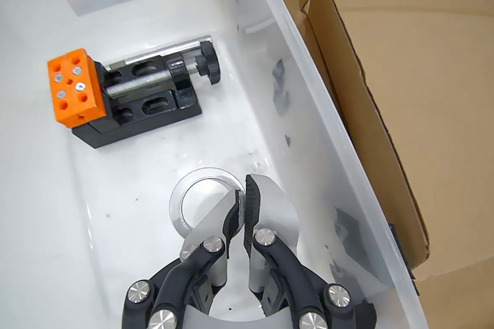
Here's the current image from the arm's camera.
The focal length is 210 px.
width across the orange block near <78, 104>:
3 cm
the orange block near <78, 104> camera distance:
15 cm
